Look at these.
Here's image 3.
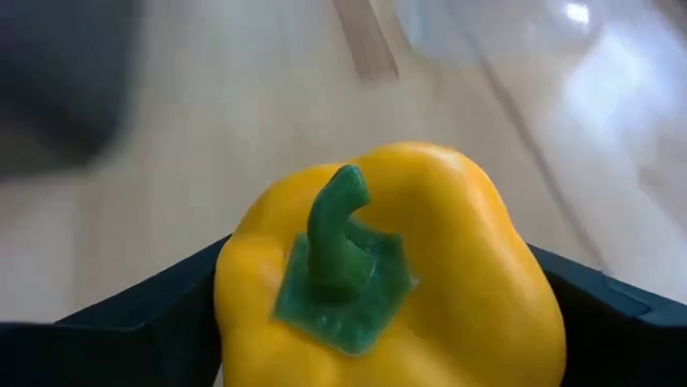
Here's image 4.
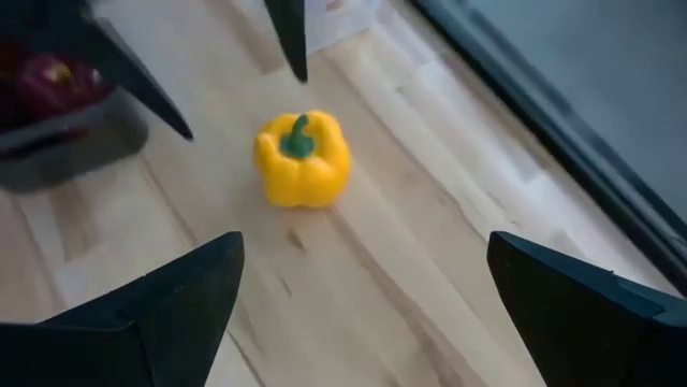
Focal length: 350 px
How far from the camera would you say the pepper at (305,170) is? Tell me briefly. It's about 253 mm away.
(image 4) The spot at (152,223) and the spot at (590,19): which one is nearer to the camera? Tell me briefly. The spot at (152,223) is the nearer one.
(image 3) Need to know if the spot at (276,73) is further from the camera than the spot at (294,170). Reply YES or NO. YES
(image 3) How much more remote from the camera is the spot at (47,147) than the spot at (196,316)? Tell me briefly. 105 mm, approximately.
